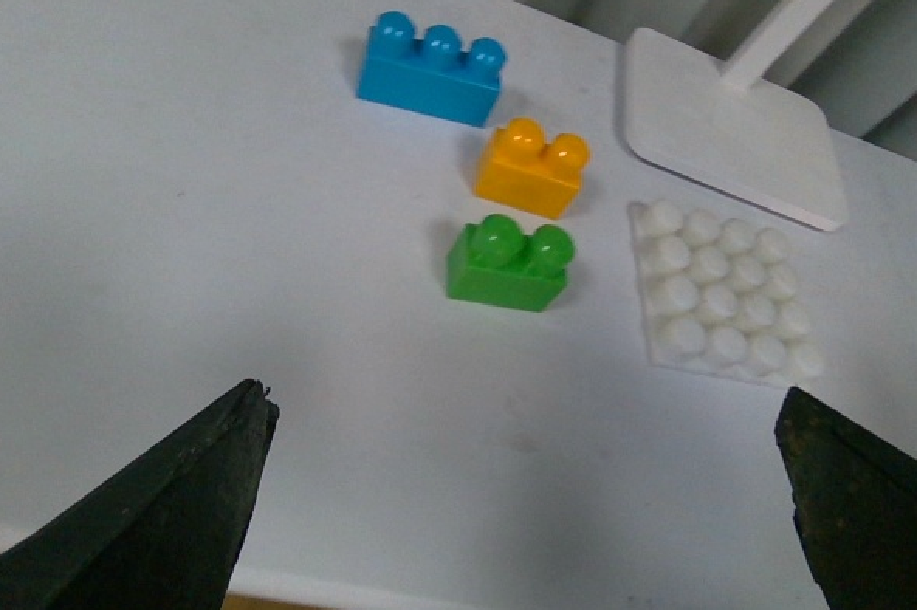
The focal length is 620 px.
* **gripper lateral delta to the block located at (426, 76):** Left by 32 millimetres.
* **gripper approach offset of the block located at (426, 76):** 353 millimetres.
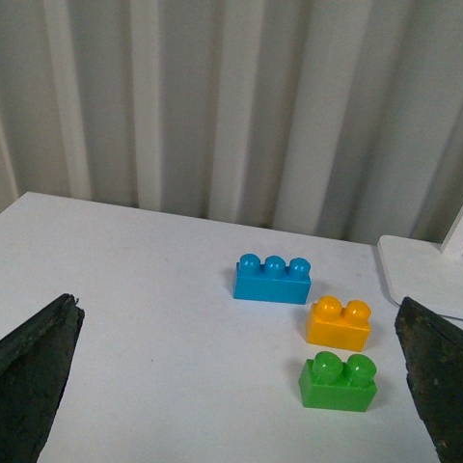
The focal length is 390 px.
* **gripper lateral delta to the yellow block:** Right by 144 millimetres.
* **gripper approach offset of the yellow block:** 244 millimetres.
